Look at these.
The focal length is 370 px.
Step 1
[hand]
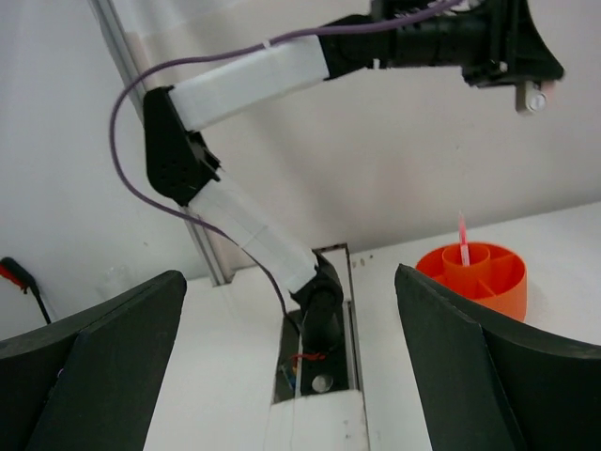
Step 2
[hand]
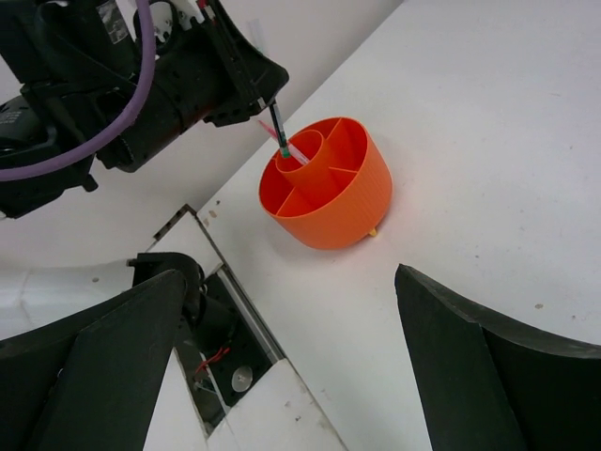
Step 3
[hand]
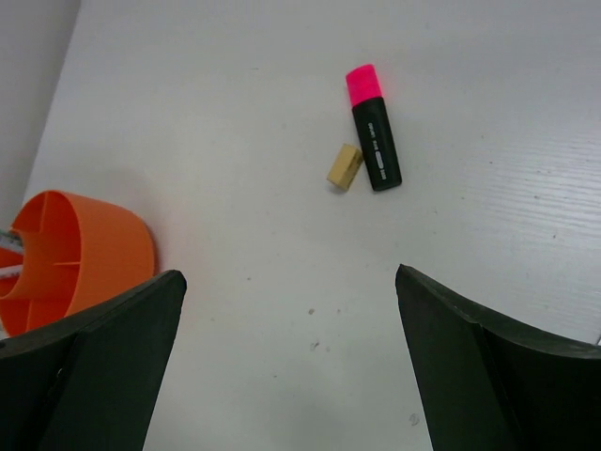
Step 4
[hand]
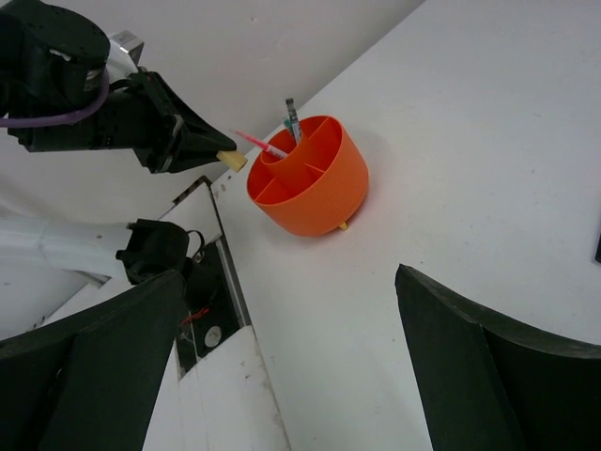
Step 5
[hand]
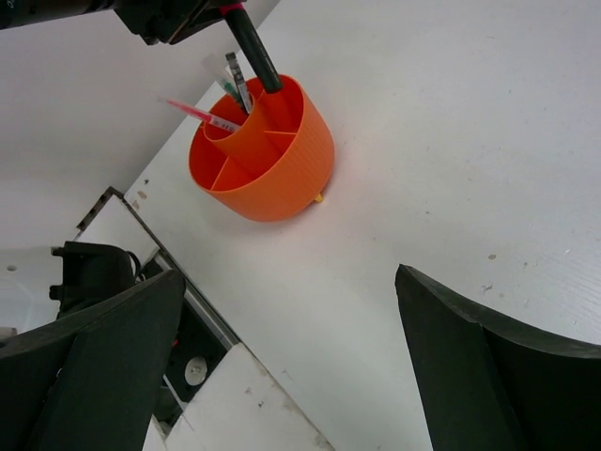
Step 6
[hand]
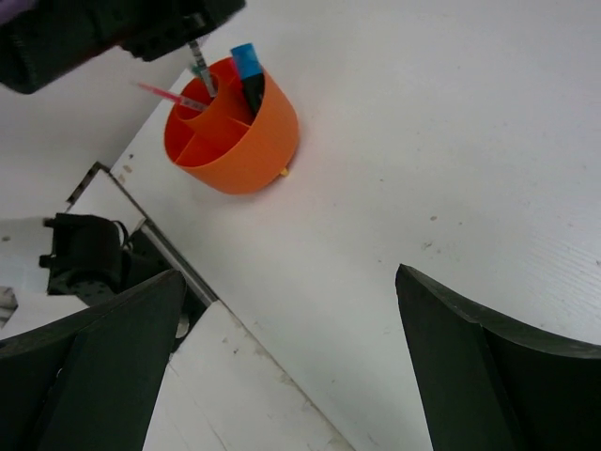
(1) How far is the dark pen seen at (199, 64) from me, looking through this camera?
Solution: ~391 millimeters
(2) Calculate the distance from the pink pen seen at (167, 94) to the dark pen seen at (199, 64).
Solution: ~47 millimeters
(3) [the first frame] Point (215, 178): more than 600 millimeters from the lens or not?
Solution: No
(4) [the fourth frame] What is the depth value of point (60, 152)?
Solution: ~681 millimeters
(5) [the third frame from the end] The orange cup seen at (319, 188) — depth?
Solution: ~418 millimeters
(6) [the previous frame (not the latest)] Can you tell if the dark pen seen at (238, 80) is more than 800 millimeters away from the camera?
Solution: No
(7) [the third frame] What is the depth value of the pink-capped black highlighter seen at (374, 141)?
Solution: ~291 millimeters
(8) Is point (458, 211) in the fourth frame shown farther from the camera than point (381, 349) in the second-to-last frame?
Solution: Yes
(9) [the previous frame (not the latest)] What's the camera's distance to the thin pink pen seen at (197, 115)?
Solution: ~367 millimeters
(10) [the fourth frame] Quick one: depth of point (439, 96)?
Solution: ~519 millimeters
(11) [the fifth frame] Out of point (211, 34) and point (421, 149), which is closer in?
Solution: Point (421, 149)
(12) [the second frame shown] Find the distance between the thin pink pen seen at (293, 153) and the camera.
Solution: ~409 millimeters
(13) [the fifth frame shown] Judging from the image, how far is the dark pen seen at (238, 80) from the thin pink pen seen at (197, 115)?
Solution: ~54 millimeters
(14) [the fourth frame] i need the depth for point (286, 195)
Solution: ~478 millimeters
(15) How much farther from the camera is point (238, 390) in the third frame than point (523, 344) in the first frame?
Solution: 258 millimeters
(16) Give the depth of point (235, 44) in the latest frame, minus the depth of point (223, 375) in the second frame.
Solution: 153 millimeters
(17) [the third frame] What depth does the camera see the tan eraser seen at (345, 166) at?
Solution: ~293 millimeters
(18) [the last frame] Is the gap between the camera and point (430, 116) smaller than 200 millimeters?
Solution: No
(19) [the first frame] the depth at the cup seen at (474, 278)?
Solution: ~493 millimeters
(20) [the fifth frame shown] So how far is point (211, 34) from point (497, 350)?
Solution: ~686 millimeters
